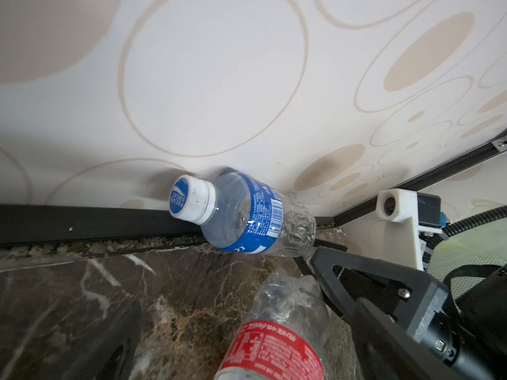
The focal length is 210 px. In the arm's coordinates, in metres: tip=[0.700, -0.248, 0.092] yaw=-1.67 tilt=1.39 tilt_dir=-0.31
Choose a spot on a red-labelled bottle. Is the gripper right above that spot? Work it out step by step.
Red-labelled bottle: at (275, 348)
Spot straight below the gripper: (158, 344)
Gap right in the picture ≈ 0.046 m
Gap up in the picture ≈ -0.004 m
Picture right, in the arm's axes = (cos(yaw), sin(yaw)) = (cos(-1.67), sin(-1.67)) = (-0.099, -0.995)
Picture up, in the arm's axes = (-sin(yaw), cos(yaw)) = (0.995, -0.099)
Move = gap right · picture right + gap up · picture up = 0.046 · (-0.099, -0.995) + (-0.004) · (0.995, -0.099) = (-0.009, -0.045) m
New position = tip + move = (0.700, -0.248) + (-0.009, -0.045) = (0.691, -0.293) m
Distance to move = √((-0.009)² + (-0.045)²) = 0.046 m
Lined up (within 0.02 m)? 0.046 ≥ 0.02, so no
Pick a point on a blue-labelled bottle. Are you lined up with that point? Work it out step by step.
Blue-labelled bottle: at (246, 214)
Spot straight below the gripper: (158, 344)
Gap right in the picture ≈ 0.016 m
Gap up in the picture ≈ 0.071 m
Picture right, in the arm's axes = (cos(yaw), sin(yaw)) = (cos(-1.67), sin(-1.67)) = (-0.099, -0.995)
Picture up, in the arm's axes = (-sin(yaw), cos(yaw)) = (0.995, -0.099)
Move = gap right · picture right + gap up · picture up = 0.016 · (-0.099, -0.995) + 0.071 · (0.995, -0.099) = (0.069, -0.023) m
New position = tip + move = (0.700, -0.248) + (0.069, -0.023) = (0.769, -0.271) m
Distance to move = √(0.069² + (-0.023)²) = 0.073 m
Lined up (within 0.02 m)? 0.073 ≥ 0.02, so no
